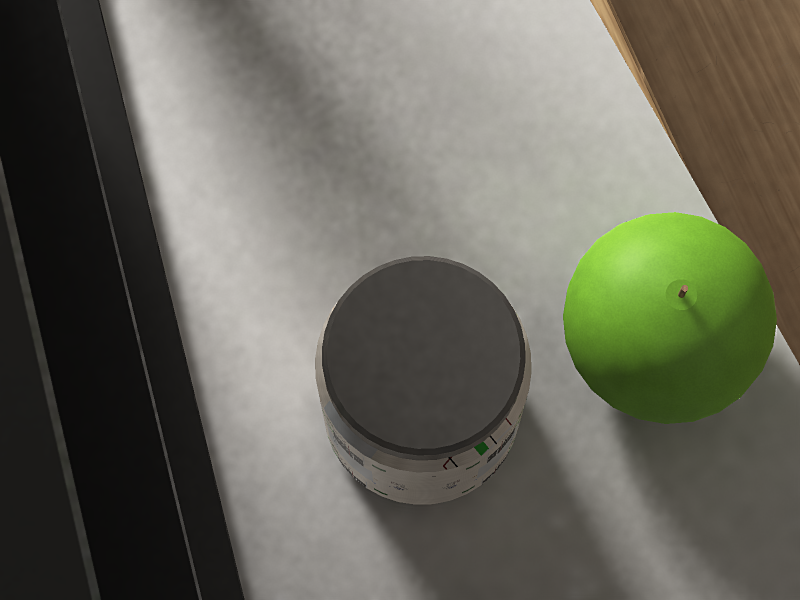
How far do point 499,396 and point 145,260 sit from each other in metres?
0.183

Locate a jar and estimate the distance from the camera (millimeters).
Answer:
(422, 379), 757 millimeters

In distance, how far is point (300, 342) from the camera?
87.0cm

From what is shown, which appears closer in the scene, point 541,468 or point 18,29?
point 18,29

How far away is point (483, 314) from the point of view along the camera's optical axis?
762 mm

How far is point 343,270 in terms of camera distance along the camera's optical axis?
877mm

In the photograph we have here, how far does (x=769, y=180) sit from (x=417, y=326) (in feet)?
2.956

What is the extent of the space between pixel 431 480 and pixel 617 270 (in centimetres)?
10.6

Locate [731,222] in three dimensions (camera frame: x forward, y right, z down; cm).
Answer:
(160.7, 24.9, -5.8)

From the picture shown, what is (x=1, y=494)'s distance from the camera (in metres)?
0.348

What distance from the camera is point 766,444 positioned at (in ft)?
2.819

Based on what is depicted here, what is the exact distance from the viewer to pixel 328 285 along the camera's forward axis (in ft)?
2.872

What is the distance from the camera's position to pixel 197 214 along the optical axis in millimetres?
883

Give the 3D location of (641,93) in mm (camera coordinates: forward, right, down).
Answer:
(894, 101, -86)

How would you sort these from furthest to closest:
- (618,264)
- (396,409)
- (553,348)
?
(553,348), (618,264), (396,409)

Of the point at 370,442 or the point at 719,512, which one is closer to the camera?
the point at 370,442

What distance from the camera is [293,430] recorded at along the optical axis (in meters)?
0.861

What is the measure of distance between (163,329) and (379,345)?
0.132 m
